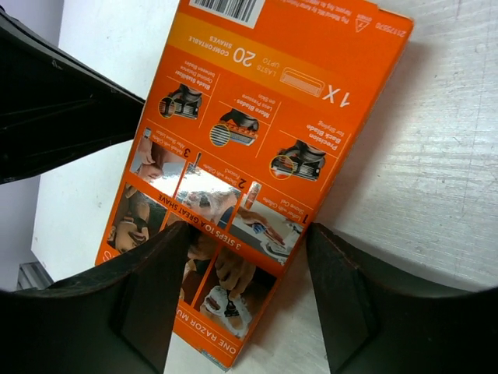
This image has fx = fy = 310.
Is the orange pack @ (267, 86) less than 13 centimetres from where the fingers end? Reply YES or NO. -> YES
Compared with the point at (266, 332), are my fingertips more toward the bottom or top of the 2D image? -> top
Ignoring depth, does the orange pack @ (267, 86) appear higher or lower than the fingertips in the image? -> higher
